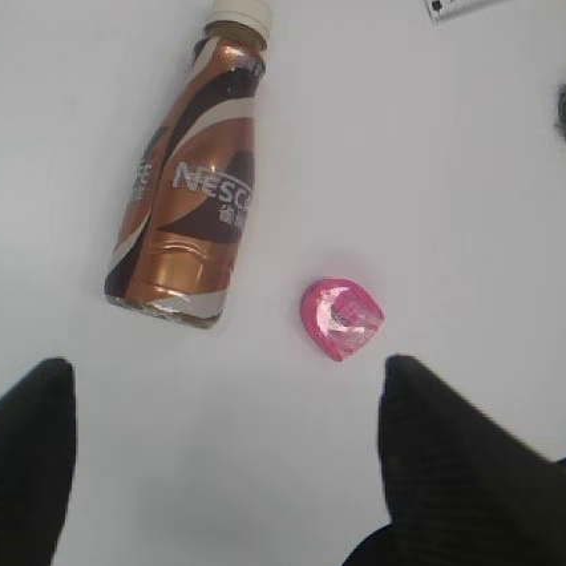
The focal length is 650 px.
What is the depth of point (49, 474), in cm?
10.3
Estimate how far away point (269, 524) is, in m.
0.342
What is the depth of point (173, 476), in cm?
33.6
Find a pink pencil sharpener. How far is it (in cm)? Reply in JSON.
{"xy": [343, 318], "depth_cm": 34.1}
